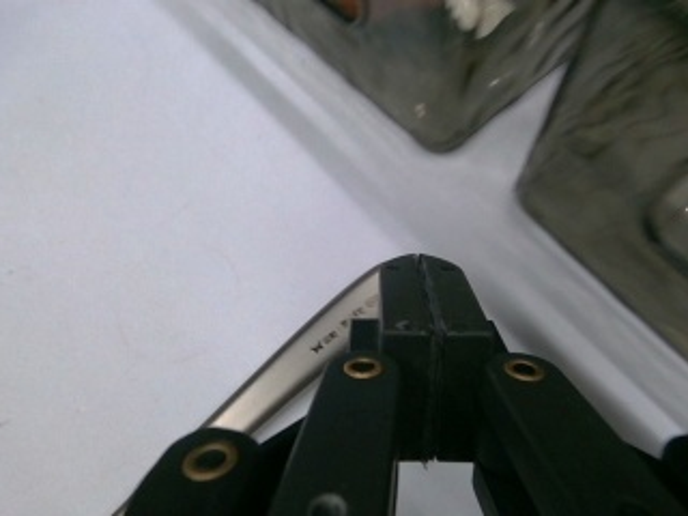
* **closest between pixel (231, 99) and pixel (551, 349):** pixel (551, 349)
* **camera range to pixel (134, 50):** 19.4 cm
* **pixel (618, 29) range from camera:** 8.0 cm
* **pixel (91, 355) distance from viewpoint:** 14.5 cm
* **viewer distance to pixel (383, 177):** 15.6 cm
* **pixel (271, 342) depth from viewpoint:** 13.9 cm
